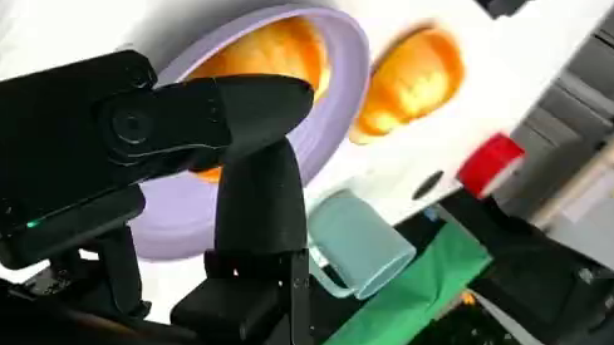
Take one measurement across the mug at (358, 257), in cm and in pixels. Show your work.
Physical size ≈ 11.6 cm
Opposite edges: (312, 211), (386, 284)
Size in the image = sqrt((386 - 312)^2 + (284 - 211)^2) = 104 px
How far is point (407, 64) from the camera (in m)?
0.359
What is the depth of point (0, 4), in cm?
18.1
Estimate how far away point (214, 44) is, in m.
0.210
